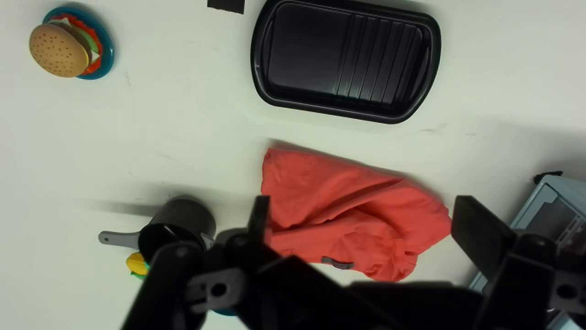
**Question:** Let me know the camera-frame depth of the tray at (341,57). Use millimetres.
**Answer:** 475 mm from the camera.

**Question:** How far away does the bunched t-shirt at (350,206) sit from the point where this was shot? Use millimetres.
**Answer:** Approximately 545 mm.

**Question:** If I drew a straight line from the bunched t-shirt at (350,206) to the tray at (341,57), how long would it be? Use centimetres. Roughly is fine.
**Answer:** About 23 cm apart.

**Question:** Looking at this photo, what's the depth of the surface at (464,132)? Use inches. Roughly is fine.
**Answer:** Somewhere near 21 in.

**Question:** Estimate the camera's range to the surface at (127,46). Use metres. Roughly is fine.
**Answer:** Around 0.49 m.

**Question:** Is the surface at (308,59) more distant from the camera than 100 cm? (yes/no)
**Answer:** no

